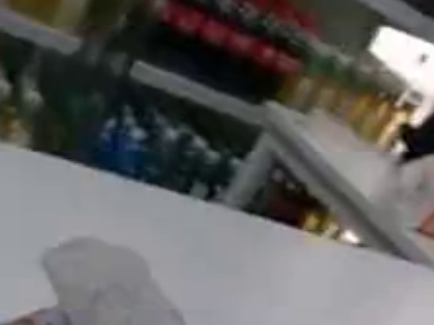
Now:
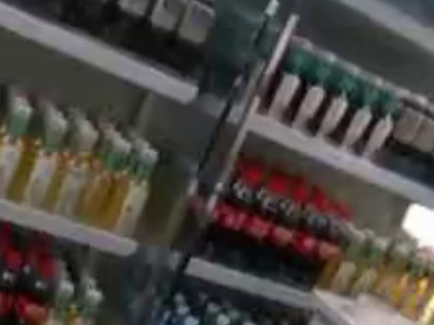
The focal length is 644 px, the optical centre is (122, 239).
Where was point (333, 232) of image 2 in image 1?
[295, 43]
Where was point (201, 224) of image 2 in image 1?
[149, 23]
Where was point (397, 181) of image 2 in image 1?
out of view
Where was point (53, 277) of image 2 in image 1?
out of view
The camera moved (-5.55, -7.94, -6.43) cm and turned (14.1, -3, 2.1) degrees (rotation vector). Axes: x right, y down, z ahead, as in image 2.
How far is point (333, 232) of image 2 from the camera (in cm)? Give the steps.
Match in image 1: (295, 43)
Lens distortion: small
Without the rotation = (295, 43) rotated by (-14.1, 3, -2.1) degrees = (319, 199)
Shift in y = 199 - 232 = -33 px
Pixels from centre = 199 - 239 = -40 px
Depth = (focal length · move down - pixels from centre · move ahead) / shift = (644 · (-7.94) - (-40) · (-6.43)) / (-33) = (-5113.36 - 257.2) / (-33) = -5370.56 / (-33) = 162.7 cm
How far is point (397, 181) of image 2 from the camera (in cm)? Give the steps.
Match in image 1: out of view, so can't triangulate
Depth by eye ≈ 158.5 cm
